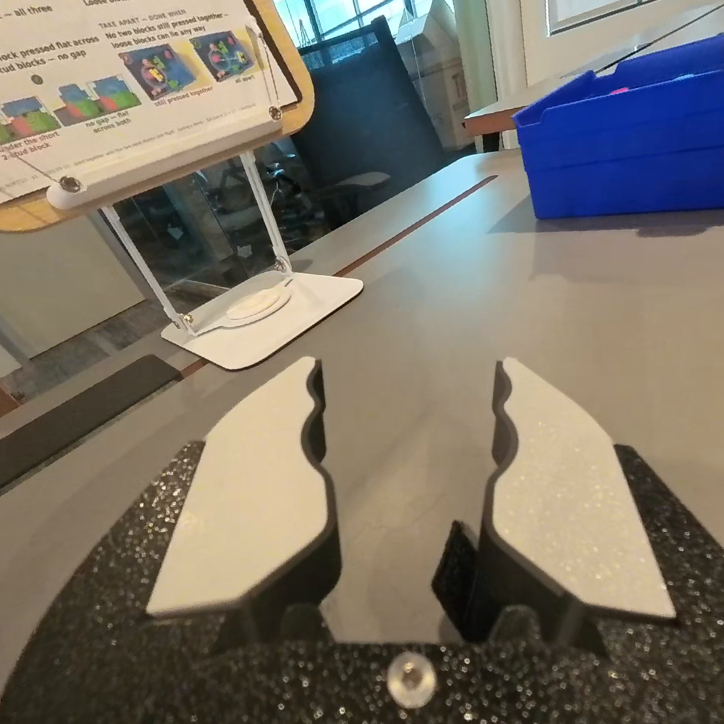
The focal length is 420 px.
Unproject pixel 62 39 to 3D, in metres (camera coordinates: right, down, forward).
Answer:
(-0.222, -0.241, 0.362)

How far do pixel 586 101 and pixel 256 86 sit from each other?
0.305 metres

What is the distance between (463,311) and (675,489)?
8.31 inches

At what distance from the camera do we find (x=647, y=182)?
0.355m

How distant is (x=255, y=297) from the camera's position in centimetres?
50.0

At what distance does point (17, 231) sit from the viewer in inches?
13.57

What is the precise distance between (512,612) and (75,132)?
442 millimetres

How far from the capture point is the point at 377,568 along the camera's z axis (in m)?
0.178

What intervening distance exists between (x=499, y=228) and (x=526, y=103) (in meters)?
0.425

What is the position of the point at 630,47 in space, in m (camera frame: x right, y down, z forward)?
(0.610, -0.703, 0.926)

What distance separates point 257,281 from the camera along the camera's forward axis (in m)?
0.574

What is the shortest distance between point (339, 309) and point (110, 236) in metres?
3.650

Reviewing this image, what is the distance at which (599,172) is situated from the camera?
1.230ft

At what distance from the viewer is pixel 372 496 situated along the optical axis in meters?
0.213

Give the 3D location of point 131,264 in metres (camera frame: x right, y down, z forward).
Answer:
(-1.768, -0.742, 3.551)

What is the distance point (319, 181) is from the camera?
1187mm

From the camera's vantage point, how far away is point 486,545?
70mm

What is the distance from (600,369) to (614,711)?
0.221m
